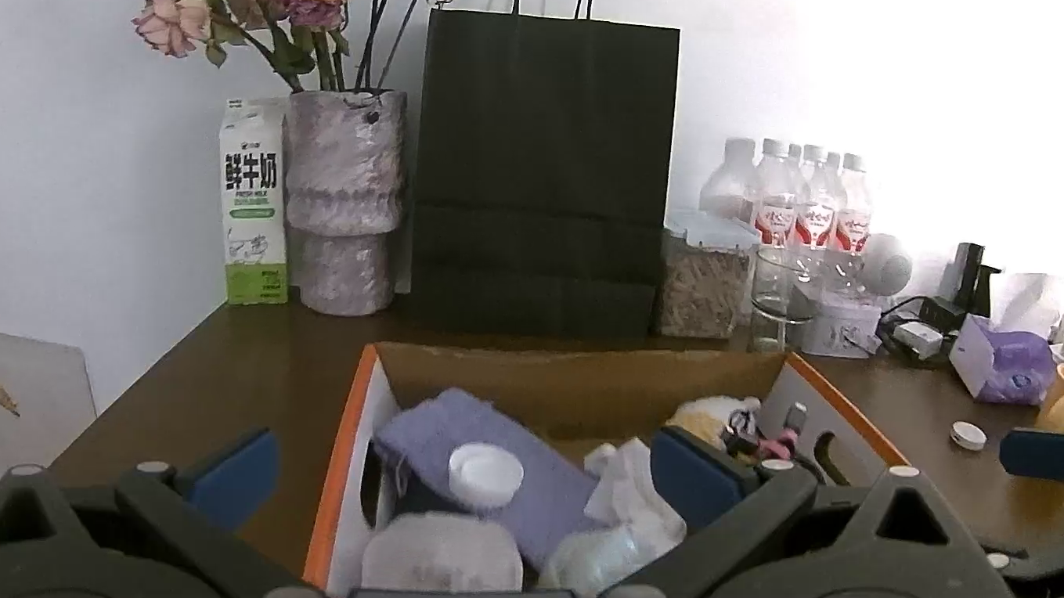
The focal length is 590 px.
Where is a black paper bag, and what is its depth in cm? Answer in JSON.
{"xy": [546, 124], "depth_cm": 55.4}
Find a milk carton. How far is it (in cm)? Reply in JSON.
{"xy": [250, 138], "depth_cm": 59.2}
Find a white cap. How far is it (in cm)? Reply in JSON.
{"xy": [485, 474], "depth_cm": 30.9}
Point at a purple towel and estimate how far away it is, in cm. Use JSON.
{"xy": [546, 509], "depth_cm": 31.9}
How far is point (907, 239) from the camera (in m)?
0.66
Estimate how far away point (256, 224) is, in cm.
62.0
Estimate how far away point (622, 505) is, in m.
0.31
